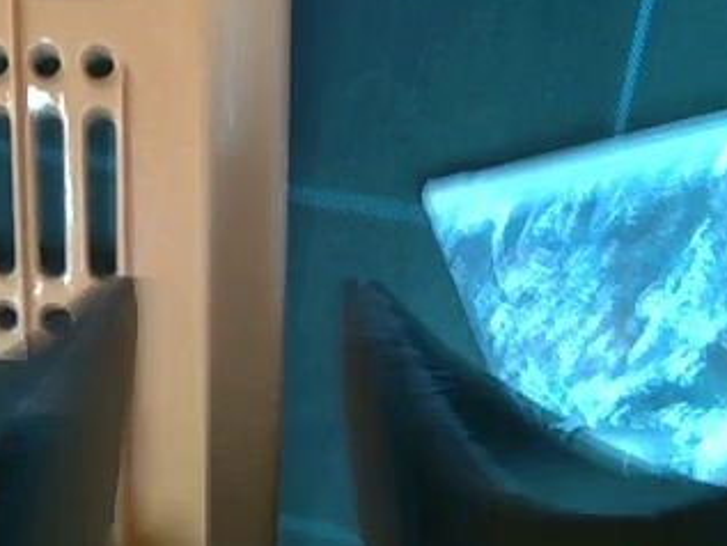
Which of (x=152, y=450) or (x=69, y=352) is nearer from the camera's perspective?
(x=69, y=352)

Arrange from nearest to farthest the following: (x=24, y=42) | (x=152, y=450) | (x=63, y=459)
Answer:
(x=63, y=459) < (x=24, y=42) < (x=152, y=450)

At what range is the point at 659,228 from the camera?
26.0cm

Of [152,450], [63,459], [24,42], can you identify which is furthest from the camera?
[152,450]

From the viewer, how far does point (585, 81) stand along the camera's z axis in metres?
0.26

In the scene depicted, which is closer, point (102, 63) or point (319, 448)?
point (102, 63)

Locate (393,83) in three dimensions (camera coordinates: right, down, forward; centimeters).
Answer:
(0.8, -5.4, 25.7)

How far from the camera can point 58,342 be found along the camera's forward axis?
108 mm

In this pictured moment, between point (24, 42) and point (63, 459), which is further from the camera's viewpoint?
point (24, 42)

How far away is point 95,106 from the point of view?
9.41 inches

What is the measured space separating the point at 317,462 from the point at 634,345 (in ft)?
0.33

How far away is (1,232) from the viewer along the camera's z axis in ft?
0.83

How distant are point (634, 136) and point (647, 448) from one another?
0.09m

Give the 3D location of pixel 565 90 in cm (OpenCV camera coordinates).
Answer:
(5.6, -5.1, 25.6)

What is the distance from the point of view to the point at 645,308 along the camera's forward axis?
0.27 m

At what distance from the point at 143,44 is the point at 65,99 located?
0.089ft

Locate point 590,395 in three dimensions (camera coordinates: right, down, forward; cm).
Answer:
(6.5, 3.5, 27.6)

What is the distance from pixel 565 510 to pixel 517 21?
224mm

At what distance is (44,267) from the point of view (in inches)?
10.04

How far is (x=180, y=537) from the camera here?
0.27 meters

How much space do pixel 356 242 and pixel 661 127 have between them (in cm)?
9.1

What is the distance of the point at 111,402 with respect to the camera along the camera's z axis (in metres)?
0.12

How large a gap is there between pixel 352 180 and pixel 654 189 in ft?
0.27
